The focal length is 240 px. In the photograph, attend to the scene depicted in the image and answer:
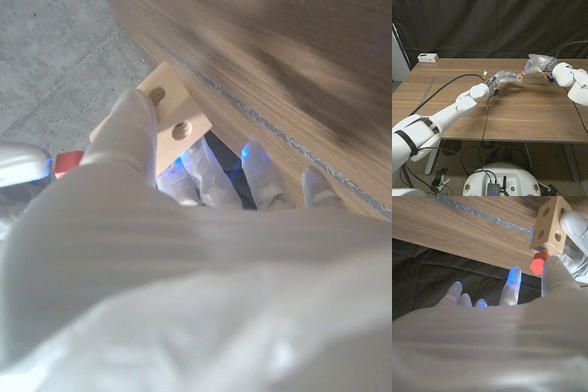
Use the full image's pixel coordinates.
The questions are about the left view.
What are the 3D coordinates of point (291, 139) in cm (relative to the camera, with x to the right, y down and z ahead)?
(11.2, -6.0, 27.0)

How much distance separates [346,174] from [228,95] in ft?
0.667

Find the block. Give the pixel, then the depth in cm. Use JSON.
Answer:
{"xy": [173, 109], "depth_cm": 13.9}

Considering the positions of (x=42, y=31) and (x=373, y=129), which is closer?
(x=373, y=129)

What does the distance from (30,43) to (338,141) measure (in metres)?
0.742

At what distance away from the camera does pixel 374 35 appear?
107mm

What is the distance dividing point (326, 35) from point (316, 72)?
30 mm

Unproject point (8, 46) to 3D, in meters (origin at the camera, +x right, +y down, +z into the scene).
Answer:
(-0.423, -0.315, 0.636)

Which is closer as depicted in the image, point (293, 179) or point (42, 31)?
point (293, 179)

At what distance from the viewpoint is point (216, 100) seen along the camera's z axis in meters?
0.429

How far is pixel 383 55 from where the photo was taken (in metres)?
0.110

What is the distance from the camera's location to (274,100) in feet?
0.793

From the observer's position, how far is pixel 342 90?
15.0 centimetres

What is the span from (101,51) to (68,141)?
27.2cm

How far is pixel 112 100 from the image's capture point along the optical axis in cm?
82.3

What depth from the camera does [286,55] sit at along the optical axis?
17.7cm

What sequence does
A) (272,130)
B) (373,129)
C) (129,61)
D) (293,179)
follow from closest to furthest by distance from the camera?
1. (373,129)
2. (272,130)
3. (293,179)
4. (129,61)

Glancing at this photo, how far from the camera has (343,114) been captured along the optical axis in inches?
6.45
